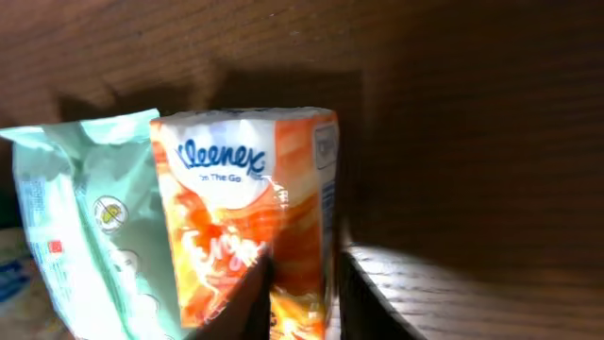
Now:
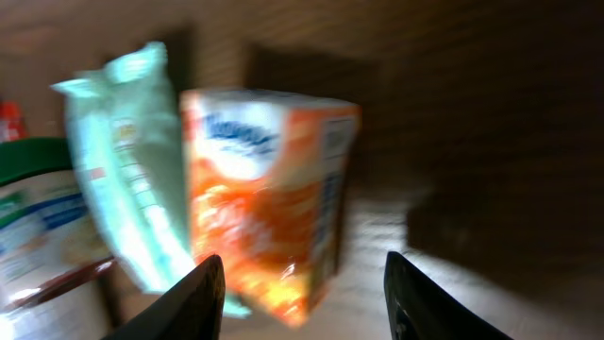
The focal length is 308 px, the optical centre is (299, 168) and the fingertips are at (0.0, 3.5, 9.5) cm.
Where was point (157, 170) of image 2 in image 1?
[146, 252]
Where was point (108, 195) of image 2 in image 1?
[71, 273]
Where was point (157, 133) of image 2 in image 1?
[145, 208]
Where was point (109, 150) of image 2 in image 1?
[79, 225]
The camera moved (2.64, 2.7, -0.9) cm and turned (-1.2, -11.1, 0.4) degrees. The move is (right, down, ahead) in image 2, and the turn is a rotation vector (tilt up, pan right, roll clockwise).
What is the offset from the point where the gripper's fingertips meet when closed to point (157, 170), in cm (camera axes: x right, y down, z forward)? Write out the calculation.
In image 1: (146, 252)
Lens distortion: small
With the camera's turn undone = (146, 252) rotated by (1.2, 11.1, -0.4) degrees = (216, 240)
Parallax in y = 240 - 170 = 70 px
Pixels from centre = 240 - 168 = 72 px
Depth = (focal length · move down - pixels from centre · move ahead) / parallax = (308 · 2.7 - 72 · (-0.9)) / 70 = (831.6 - (-64.8)) / 70 = 896.4 / 70 = 12.8 cm
Right of the camera = (x - centre x) · depth / focal length = (157 - 299) · 12.8 / 308 = -5.9 cm
Down from the camera = (y - centre y) · depth / focal length = (170 - 168) · 12.8 / 308 = 0.1 cm
From the fingertips = (right, down, depth) - fingertips = (-5.9, 0.1, 12.8) - (0.0, 3.5, 9.5) = (-5.9, -3.4, 3.3) cm
Between the fingers? no
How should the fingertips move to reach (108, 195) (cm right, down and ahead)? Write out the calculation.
In image 1: (71, 273)
Lens distortion: small
With the camera's turn undone = (71, 273) rotated by (1.2, 11.1, -0.4) degrees = (154, 256)
Parallax in y = 256 - 195 = 61 px
Pixels from centre = 256 - 168 = 88 px
Depth = (focal length · move down - pixels from centre · move ahead) / parallax = (308 · 2.7 - 88 · (-0.9)) / 61 = (831.6 - (-79.2)) / 61 = 910.8 / 61 = 14.9 cm
Right of the camera ≈ -9.4 cm
Down from the camera ≈ 1.3 cm
From the fingertips = (right, down, depth) - fingertips = (-9.4, 1.3, 14.9) - (0.0, 3.5, 9.5) = (-9.4, -2.2, 5.4) cm
Between the fingers? no
